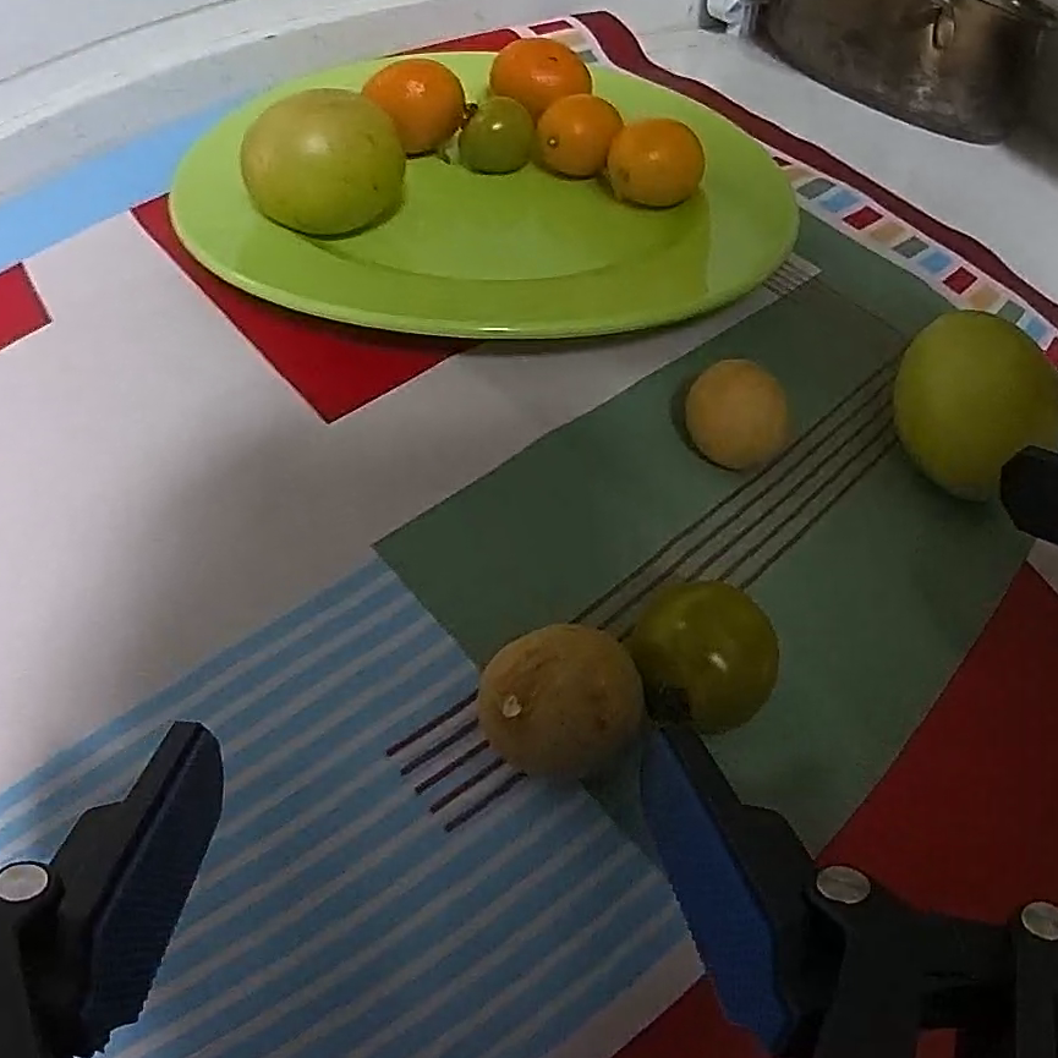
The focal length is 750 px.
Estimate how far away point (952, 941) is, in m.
0.06
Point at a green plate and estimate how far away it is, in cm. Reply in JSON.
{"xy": [531, 253], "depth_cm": 22.1}
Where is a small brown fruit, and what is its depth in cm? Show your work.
Location: (564, 690)
Opposite edges: (477, 701), (642, 701)
Size in the image = 642 - 477 = 165 px
Real size: about 2.8 cm
Depth = focal length * real size / size in the image = 750 * 2.8 / 165 = 12.7 cm
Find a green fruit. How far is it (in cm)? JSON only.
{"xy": [319, 154], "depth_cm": 19.8}
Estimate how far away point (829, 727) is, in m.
0.14
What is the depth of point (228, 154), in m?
0.24
